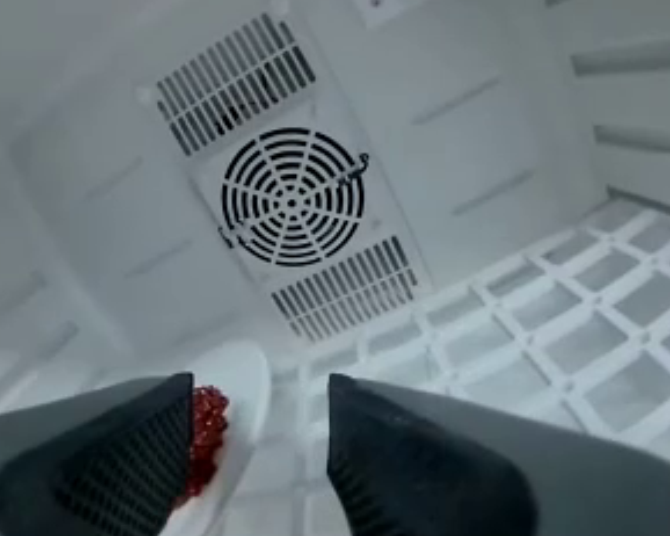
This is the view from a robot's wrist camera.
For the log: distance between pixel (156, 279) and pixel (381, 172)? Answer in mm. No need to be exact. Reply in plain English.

The vector from pixel (156, 279) to pixel (381, 172) has a length of 159 mm.

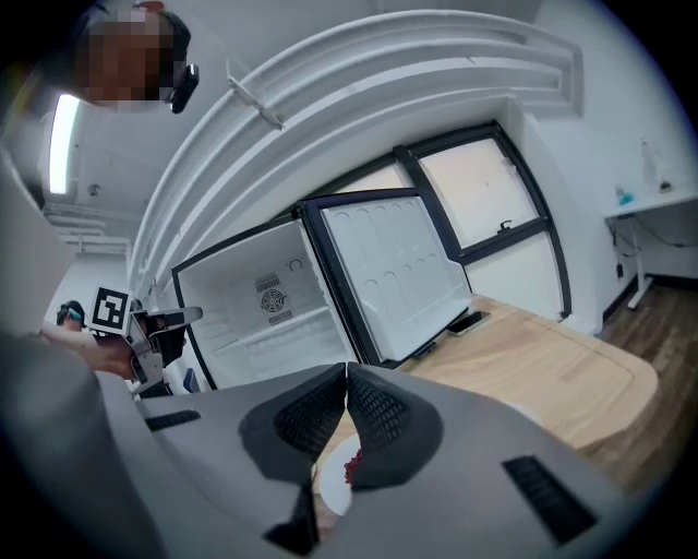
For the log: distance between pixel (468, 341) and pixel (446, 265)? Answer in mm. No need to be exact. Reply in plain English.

The vector from pixel (468, 341) to pixel (446, 265) has a length of 229 mm.

